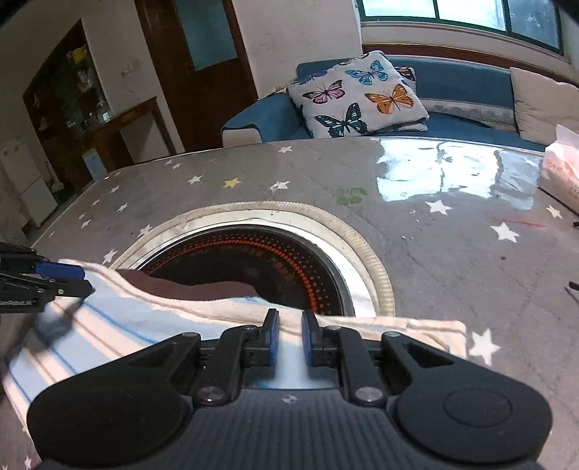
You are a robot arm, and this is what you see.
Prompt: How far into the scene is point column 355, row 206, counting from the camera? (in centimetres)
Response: Roughly 25.5 cm from the viewpoint.

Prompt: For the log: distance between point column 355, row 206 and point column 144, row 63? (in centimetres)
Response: They're about 255.1 cm apart.

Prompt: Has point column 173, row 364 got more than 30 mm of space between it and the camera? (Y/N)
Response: Y

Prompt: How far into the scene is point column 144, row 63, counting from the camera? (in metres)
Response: I'd say 1.684 m.

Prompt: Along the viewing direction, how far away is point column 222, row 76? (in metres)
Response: 1.865 m.

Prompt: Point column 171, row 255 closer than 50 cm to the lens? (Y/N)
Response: Y

